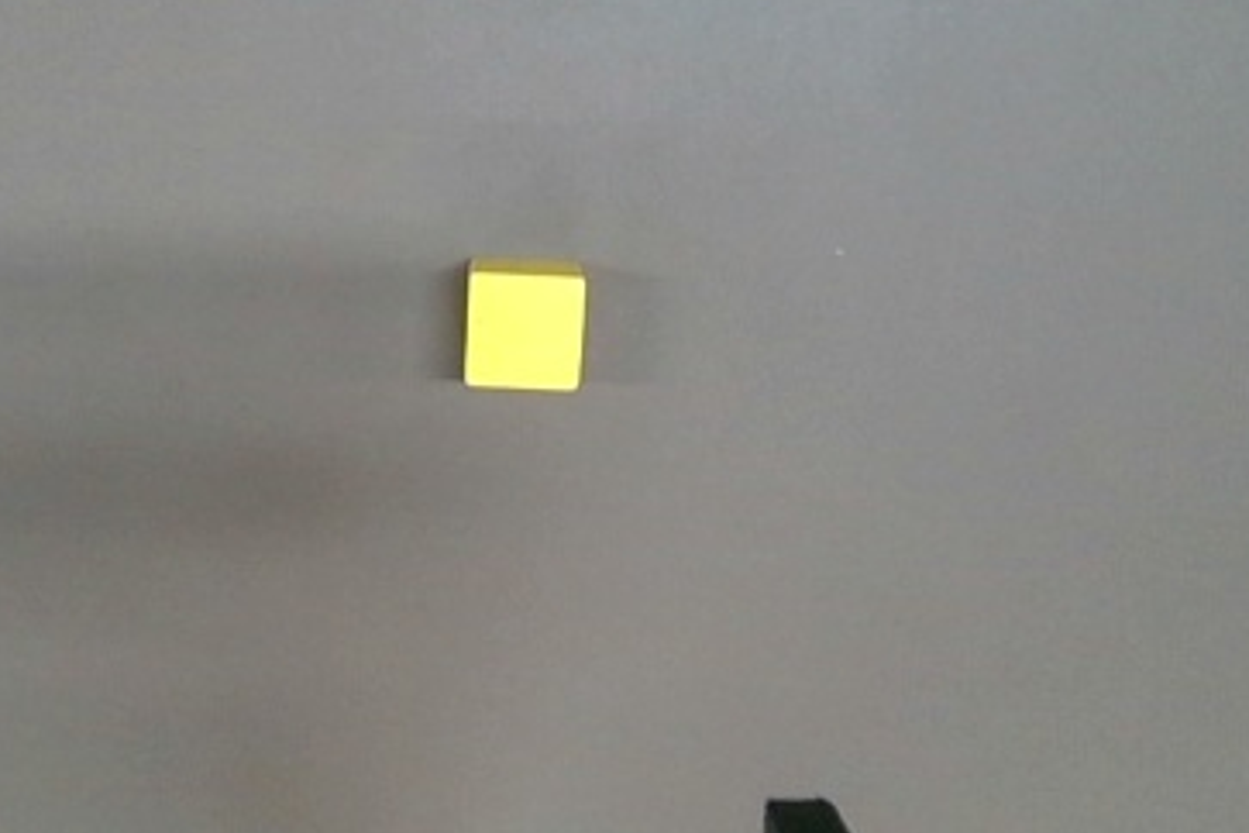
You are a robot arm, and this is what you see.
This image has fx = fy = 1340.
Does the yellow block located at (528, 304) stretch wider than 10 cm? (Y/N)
N
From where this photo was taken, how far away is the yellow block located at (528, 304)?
around 0.564 m
